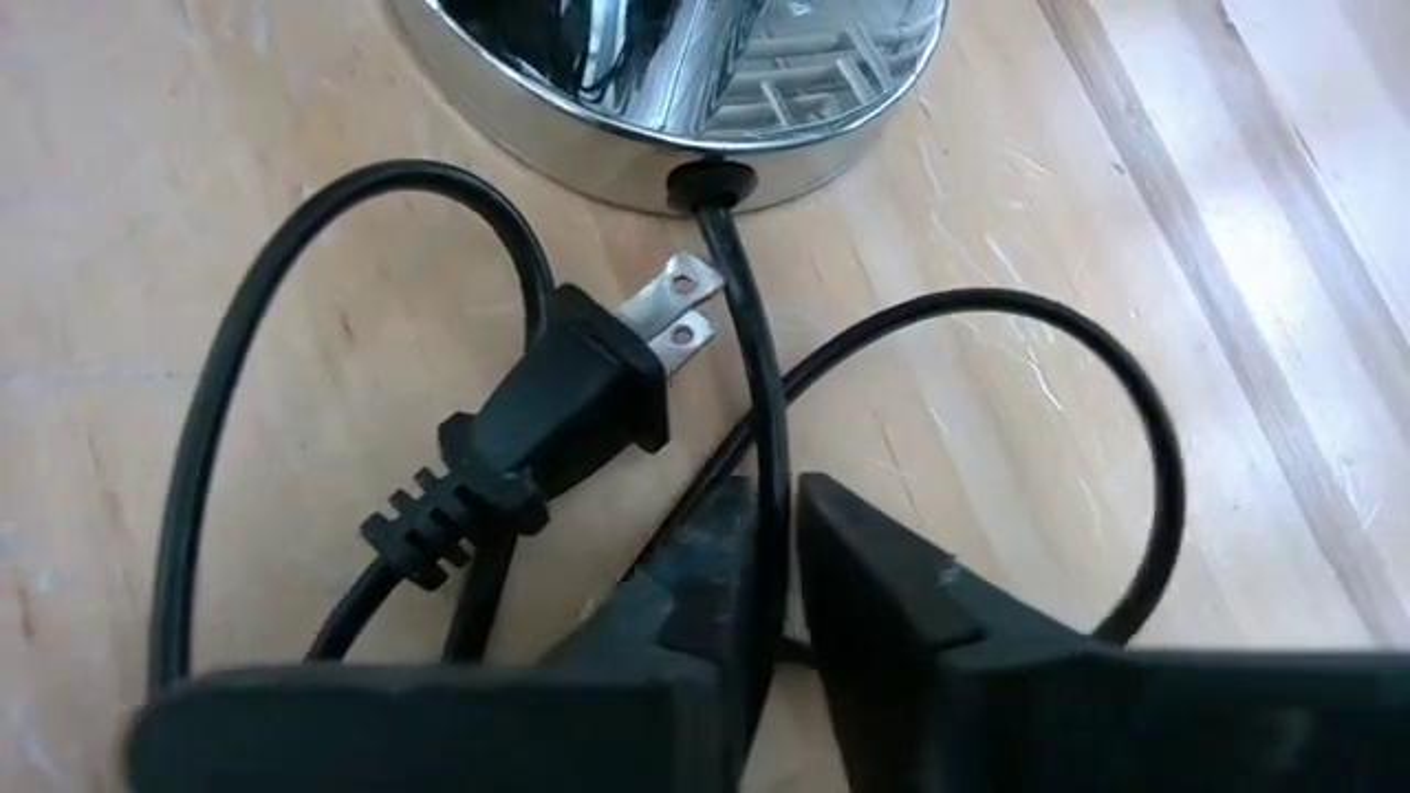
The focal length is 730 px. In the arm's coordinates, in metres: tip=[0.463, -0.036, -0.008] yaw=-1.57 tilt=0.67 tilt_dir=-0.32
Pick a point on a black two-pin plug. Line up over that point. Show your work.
Black two-pin plug: pixel (562, 419)
Where the gripper would land: (769, 519)
Error right in the picture ≈ -0.033 m
Error up in the picture ≈ 0.009 m
Picture right, in the arm's axes = (cos(yaw), sin(yaw)) = (cos(-1.57), sin(-1.57)) = (0.001, -1.000)
Picture up, in the arm's axes = (-sin(yaw), cos(yaw)) = (1.000, 0.001)
Move = error right * picture right + error up * picture up = -0.033 * (0.001, -1.000) + 0.009 * (1.000, 0.001) = (0.009, 0.033) m
Target = tip + move = (0.463, -0.036) + (0.009, 0.033) = (0.472, -0.003) m
Distance to move = sqrt(0.009^2 + 0.033^2) = 0.034 m
Lined up before the move (within 0.02 m)? 0.034 >= 0.02, so no
